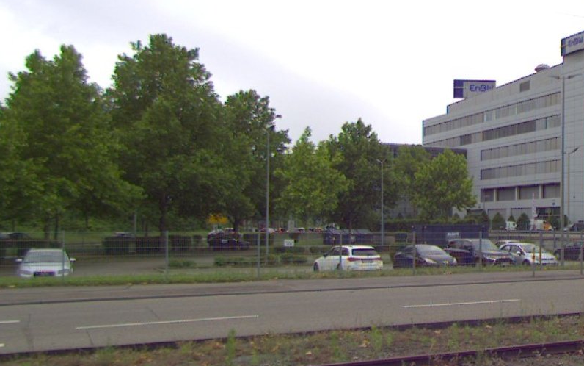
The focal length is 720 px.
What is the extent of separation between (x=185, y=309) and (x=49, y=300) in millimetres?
3731

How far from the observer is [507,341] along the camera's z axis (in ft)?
28.9

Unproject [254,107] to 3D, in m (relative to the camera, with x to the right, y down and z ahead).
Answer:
(-3.51, -7.49, 78.77)

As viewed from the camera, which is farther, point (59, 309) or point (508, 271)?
point (508, 271)

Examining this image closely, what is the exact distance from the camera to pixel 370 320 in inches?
426

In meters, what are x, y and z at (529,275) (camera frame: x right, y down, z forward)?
(7.24, 2.71, 21.24)

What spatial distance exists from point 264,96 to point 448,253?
5735cm

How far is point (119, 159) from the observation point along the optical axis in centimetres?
6185

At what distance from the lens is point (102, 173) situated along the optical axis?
167 feet

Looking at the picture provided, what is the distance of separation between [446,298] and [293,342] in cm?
587

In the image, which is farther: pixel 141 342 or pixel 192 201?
pixel 192 201

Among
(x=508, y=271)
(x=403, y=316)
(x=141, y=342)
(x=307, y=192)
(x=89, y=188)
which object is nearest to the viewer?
(x=141, y=342)

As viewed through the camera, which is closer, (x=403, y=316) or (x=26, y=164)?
(x=403, y=316)

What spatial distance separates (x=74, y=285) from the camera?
62.2 feet

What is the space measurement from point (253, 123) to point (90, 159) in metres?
26.7

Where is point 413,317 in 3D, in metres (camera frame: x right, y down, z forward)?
(1.88, 2.02, 11.12)

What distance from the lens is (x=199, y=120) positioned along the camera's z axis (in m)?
63.5

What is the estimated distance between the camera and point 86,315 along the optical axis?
44.0 feet

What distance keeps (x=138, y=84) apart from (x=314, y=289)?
49.9 meters

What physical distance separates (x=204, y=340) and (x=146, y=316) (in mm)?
3565

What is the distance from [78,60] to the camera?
53.7 m

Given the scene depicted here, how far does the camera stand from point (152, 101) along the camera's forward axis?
6008cm

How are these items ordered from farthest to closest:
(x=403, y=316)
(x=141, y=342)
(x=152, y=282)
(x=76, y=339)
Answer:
(x=152, y=282) → (x=403, y=316) → (x=76, y=339) → (x=141, y=342)
